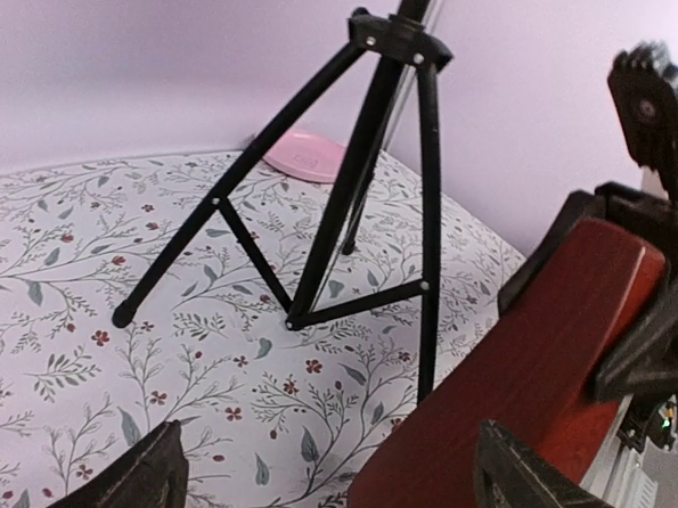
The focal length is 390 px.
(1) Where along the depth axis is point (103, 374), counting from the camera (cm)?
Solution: Around 26.8cm.
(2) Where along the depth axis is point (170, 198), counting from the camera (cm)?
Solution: Around 48.6cm.
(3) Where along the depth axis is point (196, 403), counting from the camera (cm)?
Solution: Around 28.3cm.
